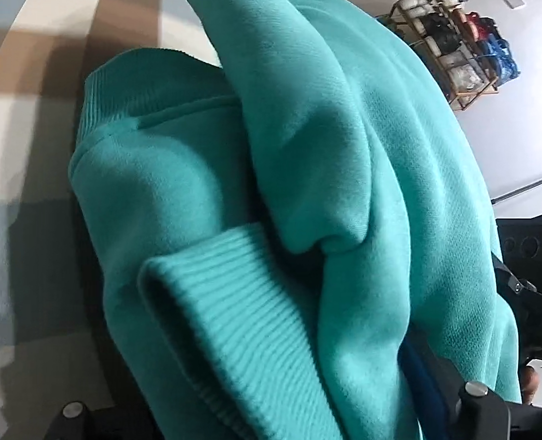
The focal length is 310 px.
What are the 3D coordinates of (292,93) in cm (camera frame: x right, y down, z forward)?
(0.5, -3.3, 7.5)

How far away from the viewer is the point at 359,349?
0.071 metres

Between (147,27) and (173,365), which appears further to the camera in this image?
(147,27)

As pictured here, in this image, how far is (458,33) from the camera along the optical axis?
1.051 m

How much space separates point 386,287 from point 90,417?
94 mm

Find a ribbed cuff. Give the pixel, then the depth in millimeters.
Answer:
(245, 338), 62 millimeters

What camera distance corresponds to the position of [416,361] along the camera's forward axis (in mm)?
81

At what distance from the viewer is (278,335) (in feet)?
0.220

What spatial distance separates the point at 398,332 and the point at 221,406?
0.052 m

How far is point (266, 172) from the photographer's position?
0.079m

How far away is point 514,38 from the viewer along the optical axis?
1045 mm

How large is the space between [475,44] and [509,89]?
326mm

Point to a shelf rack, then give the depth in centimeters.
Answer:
(464, 50), 105.8 centimeters

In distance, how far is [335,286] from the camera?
72 mm

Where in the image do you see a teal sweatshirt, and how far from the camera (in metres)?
(325, 193), 0.071 metres

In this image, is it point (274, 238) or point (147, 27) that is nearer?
point (274, 238)

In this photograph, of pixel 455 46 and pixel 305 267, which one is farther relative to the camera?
pixel 455 46

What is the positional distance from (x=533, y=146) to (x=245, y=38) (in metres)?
1.644

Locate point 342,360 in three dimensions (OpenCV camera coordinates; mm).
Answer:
(17, 34, 68)

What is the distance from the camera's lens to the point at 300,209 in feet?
0.241
